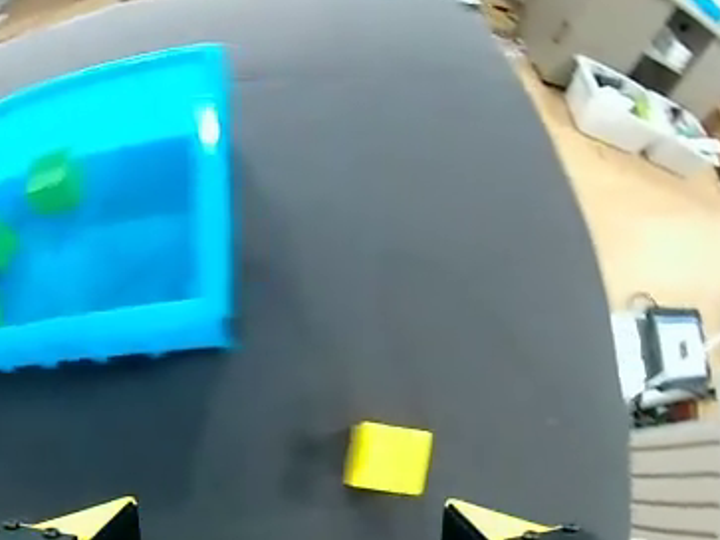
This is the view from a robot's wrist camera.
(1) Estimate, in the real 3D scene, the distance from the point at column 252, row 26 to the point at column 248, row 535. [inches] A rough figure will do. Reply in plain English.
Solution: Going straight from the point at column 252, row 26 to the point at column 248, row 535 covers 16 inches.
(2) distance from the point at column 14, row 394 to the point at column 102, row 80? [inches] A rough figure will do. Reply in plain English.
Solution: In the real scene, the point at column 14, row 394 and the point at column 102, row 80 are separated by 8 inches, point to point.
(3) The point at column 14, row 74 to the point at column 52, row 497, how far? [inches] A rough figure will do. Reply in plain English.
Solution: The straight-line distance between the point at column 14, row 74 and the point at column 52, row 497 is 17 inches.
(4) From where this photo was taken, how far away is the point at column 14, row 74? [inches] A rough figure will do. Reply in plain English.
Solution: The estimated depth of the point at column 14, row 74 from the camera is 12 inches.
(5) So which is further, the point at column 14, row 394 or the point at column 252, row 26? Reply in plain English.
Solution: Comparing the point at column 252, row 26 and the point at column 14, row 394, the more distant object is the point at column 252, row 26.
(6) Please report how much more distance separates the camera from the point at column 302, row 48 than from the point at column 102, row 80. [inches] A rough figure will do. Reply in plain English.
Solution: The point at column 302, row 48 sits deeper in the scene than the point at column 102, row 80, by 5 inches.
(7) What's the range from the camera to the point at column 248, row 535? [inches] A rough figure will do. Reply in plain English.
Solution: The distance between the lens and the point at column 248, row 535 is 7 inches.
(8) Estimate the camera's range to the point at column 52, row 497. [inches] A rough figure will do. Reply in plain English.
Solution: Measured from the camera, the point at column 52, row 497 is 6 inches away.
